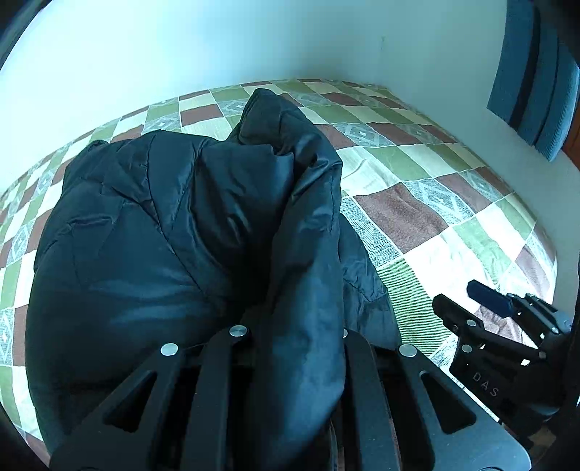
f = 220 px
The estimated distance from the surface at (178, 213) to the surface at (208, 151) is 5.2 centimetres.
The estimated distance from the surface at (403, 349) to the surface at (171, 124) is 55.7 centimetres.
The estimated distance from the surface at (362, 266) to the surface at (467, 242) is 21.4 centimetres.
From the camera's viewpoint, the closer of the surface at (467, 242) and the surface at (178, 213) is the surface at (178, 213).
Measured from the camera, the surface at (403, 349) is 6.6 centimetres away.
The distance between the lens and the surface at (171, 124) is 41.7 centimetres.
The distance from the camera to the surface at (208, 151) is 15.7 centimetres.
